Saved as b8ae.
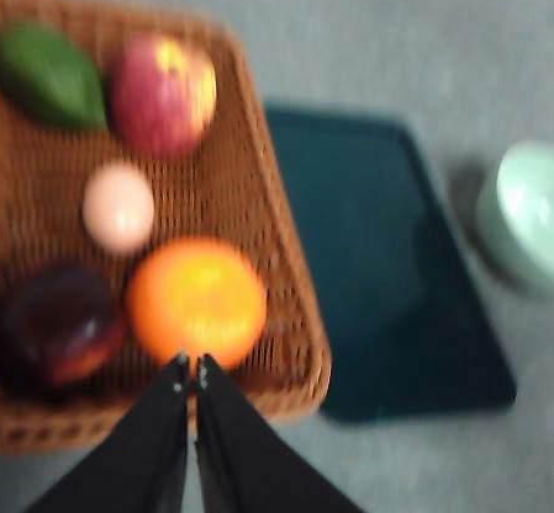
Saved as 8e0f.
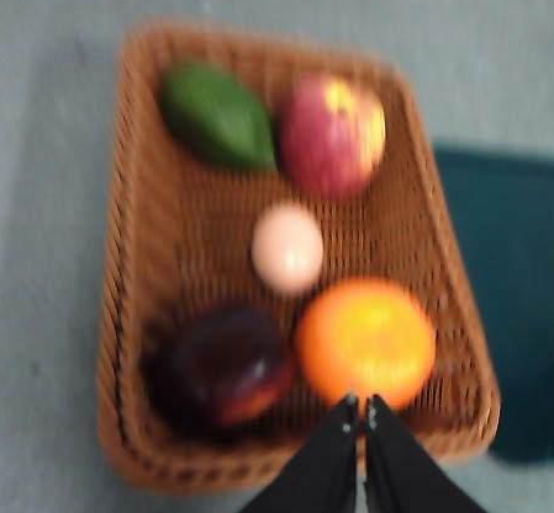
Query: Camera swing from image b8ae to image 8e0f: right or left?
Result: Left.
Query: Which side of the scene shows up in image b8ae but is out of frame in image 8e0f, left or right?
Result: Right.
